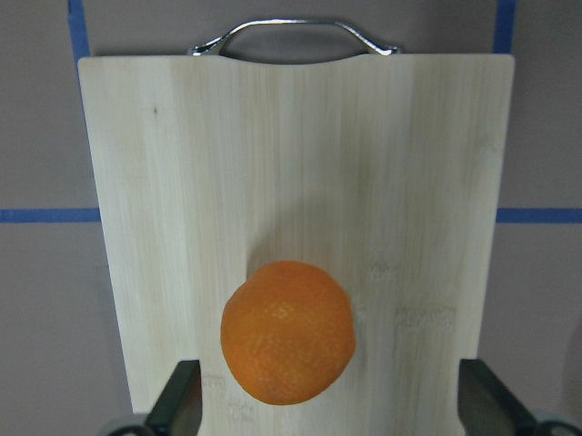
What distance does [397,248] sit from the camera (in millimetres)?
259

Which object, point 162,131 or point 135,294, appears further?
point 135,294

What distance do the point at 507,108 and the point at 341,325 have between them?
0.149 meters

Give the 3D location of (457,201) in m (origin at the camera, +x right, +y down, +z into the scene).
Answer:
(0.097, -0.011, 0.248)

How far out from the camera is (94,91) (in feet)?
0.797

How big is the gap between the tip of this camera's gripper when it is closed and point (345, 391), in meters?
0.150

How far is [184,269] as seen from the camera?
0.898 feet

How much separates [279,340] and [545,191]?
177 mm

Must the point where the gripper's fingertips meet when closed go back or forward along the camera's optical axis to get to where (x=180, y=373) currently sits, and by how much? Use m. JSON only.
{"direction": "back", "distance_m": 0.026}

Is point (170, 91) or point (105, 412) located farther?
point (105, 412)

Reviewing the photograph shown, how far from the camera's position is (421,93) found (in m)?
0.231

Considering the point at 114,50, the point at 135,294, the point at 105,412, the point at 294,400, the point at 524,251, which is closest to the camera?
the point at 294,400

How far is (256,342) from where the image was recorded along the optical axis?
0.688 feet

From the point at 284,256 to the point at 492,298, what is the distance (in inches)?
5.38

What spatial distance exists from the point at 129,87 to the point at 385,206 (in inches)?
6.43

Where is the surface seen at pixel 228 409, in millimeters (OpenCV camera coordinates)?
(-47, 138, 306)

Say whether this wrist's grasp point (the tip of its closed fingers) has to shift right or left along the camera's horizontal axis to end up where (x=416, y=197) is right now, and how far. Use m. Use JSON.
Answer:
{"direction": "right", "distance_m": 0.060}

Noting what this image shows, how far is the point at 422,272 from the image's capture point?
26.3 cm

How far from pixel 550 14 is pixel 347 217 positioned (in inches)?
5.95

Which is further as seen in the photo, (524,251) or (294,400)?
(524,251)

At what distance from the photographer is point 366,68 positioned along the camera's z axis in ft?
0.754

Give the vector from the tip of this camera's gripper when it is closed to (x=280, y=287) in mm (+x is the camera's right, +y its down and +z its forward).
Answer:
(-19, -22, 60)

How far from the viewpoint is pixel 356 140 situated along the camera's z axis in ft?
0.791

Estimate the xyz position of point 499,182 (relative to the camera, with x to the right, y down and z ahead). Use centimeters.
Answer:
(11.9, -2.2, 24.4)

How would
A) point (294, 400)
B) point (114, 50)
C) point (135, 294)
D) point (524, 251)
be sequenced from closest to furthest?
point (294, 400) → point (114, 50) → point (524, 251) → point (135, 294)

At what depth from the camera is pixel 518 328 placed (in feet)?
0.907

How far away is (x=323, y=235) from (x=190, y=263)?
0.088 metres
